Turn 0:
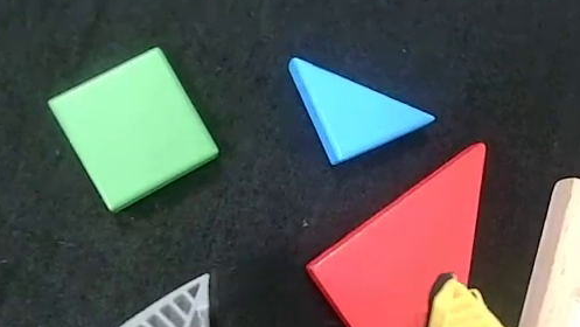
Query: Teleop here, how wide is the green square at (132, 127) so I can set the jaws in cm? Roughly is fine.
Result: About 3 cm
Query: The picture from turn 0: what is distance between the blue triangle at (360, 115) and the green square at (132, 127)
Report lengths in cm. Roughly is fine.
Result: About 7 cm
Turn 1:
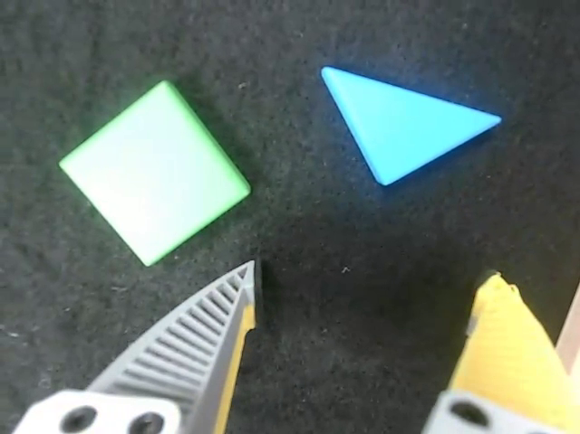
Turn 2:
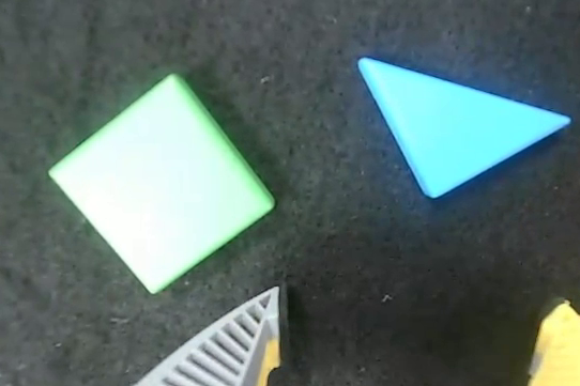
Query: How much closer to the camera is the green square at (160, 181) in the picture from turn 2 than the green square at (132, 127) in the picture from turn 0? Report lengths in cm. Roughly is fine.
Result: 4 cm
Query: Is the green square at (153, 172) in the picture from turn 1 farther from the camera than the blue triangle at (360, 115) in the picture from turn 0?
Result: No
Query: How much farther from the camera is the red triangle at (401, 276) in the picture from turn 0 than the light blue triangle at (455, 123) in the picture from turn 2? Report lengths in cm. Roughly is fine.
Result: 5 cm
